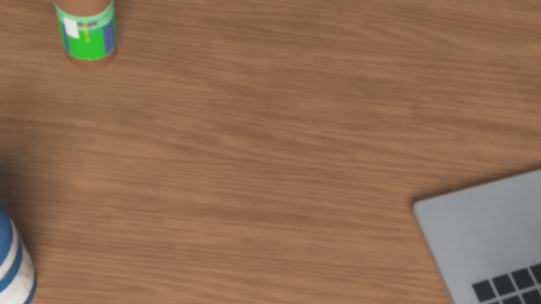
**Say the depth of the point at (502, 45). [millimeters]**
690

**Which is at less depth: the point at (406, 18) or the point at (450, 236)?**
point at (450, 236)

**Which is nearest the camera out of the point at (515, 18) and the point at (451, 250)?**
point at (451, 250)

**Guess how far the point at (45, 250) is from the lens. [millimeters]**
517

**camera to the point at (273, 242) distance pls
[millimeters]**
549

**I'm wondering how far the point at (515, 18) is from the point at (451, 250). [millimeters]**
294

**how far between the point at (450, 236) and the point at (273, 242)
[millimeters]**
150

